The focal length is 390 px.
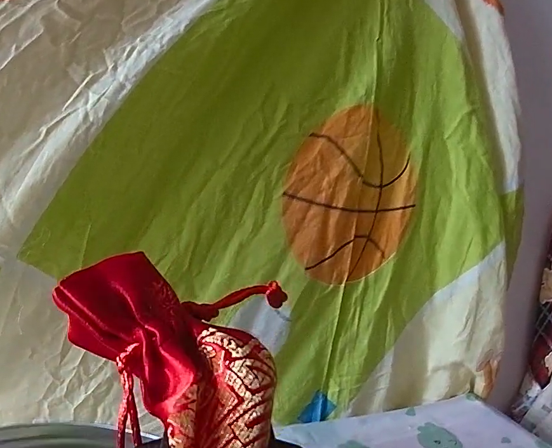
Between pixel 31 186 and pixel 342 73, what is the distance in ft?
0.931

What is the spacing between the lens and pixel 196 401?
0.086 metres

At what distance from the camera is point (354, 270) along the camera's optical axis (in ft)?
1.181

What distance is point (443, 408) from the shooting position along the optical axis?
38.0cm

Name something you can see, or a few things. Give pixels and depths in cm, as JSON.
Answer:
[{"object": "basketball-print sheet", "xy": [147, 127], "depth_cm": 29.0}]

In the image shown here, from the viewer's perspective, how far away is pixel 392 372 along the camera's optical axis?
1.252 feet

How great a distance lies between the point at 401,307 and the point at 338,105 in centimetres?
20.5

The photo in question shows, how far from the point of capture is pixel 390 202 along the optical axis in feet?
1.194

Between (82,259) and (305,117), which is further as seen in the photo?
(305,117)

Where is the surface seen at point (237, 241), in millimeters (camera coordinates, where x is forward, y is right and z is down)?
(331, -32, 15)

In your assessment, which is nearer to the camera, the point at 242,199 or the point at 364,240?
the point at 242,199

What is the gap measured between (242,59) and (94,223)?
0.184 meters

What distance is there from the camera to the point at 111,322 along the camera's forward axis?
0.103 m

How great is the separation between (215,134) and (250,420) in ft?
0.881

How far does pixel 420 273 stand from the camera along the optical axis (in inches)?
14.93

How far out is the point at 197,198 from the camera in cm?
32.0

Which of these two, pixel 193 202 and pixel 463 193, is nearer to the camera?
pixel 193 202

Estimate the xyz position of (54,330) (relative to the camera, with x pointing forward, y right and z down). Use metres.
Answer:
(0.289, -0.191, 0.087)
